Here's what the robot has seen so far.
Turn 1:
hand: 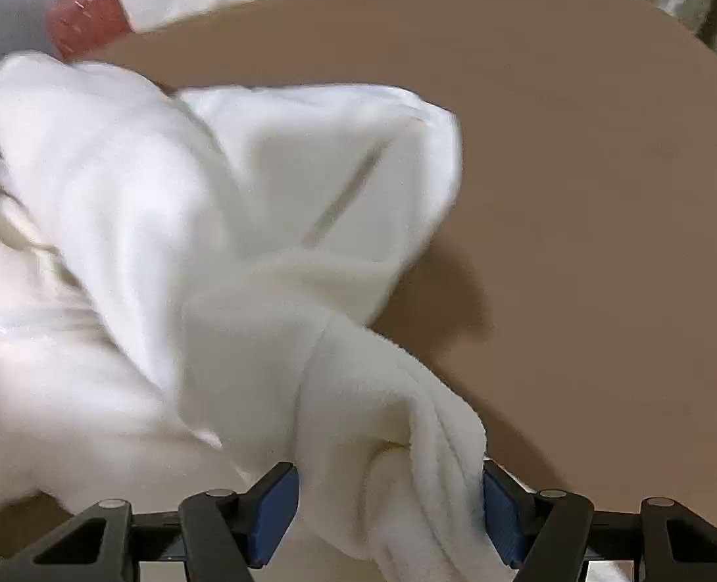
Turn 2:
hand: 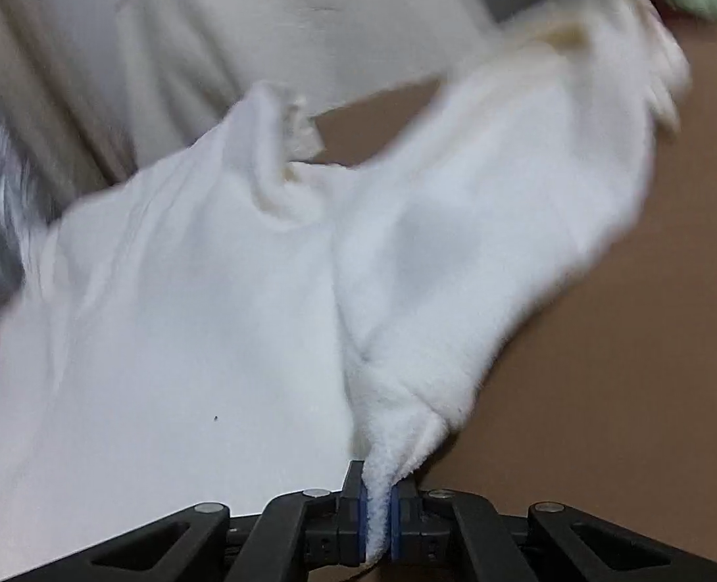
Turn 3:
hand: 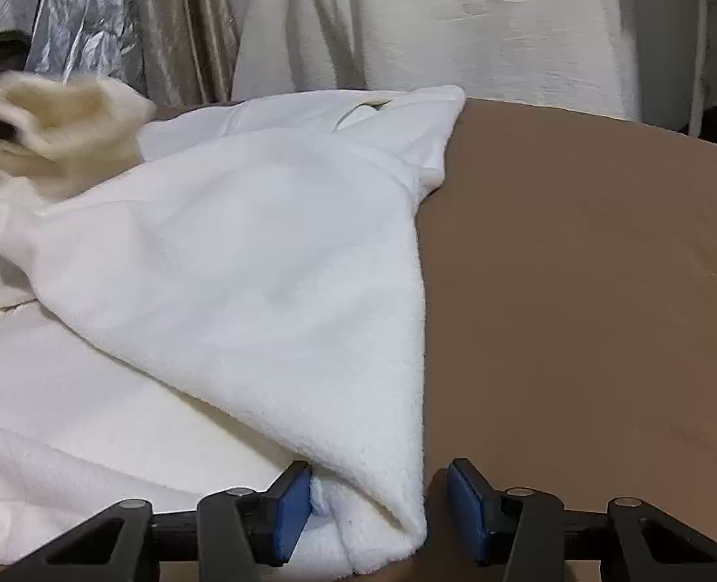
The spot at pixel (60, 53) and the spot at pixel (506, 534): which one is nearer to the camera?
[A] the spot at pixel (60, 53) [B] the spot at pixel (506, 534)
B
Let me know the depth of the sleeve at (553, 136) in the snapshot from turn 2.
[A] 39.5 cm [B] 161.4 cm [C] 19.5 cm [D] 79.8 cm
C
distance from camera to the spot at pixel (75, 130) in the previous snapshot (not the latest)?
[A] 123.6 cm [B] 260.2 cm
A
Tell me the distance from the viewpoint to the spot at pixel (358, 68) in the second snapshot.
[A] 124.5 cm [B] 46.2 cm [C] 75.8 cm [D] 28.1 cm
C
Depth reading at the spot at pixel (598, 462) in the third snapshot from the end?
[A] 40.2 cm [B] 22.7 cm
B
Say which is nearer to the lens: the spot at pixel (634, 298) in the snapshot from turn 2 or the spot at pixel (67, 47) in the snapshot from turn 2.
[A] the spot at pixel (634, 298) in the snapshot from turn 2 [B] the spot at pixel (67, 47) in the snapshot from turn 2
A
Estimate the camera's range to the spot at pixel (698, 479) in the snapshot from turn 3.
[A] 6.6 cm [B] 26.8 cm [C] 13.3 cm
C
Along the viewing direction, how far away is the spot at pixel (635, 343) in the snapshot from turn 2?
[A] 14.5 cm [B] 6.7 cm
A
